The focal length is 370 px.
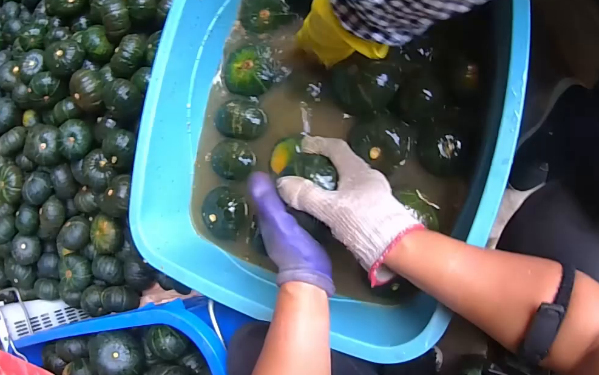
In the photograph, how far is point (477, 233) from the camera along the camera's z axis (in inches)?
13.74

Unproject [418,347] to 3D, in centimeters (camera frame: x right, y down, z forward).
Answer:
(13.4, 17.5, 37.1)

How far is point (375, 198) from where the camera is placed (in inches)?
13.62

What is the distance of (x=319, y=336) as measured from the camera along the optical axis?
1.183 feet

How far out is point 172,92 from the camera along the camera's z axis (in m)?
0.52

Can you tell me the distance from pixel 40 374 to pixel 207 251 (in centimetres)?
35.0

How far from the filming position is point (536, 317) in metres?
0.23

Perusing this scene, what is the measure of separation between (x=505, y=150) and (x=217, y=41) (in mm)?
450

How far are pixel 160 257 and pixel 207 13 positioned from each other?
373 millimetres

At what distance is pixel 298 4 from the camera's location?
1.774ft

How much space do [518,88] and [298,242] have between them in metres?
0.28

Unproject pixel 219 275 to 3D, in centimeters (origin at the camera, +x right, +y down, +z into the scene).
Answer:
(-10.8, 11.9, 48.8)

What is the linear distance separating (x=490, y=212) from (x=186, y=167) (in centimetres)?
44.9

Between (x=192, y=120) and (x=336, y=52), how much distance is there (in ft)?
0.81

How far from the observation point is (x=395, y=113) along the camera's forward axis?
0.47 m

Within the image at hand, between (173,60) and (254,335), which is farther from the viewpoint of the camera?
(173,60)

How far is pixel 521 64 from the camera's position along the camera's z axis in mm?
325

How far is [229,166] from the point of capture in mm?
568

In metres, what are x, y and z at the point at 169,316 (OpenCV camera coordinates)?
(-0.168, 0.167, 0.443)
